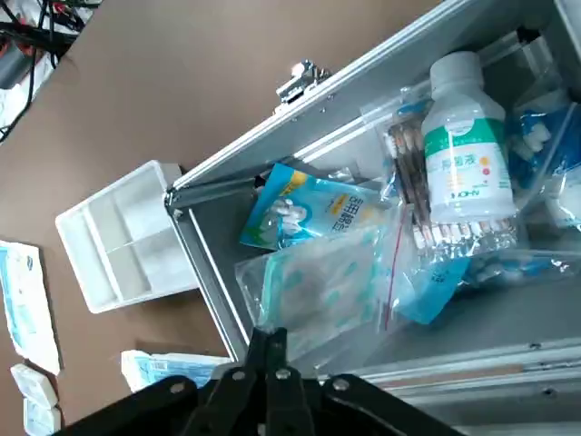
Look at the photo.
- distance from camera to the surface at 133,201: 0.442 meters
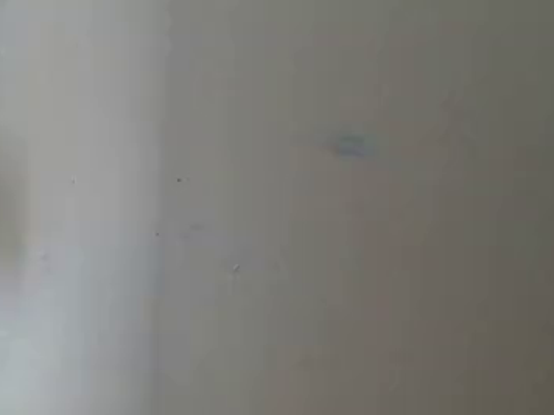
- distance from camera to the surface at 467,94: 0.570 meters
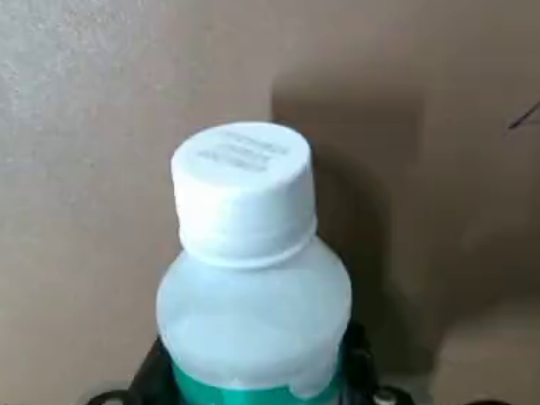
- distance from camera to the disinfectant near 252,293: 0.114 meters
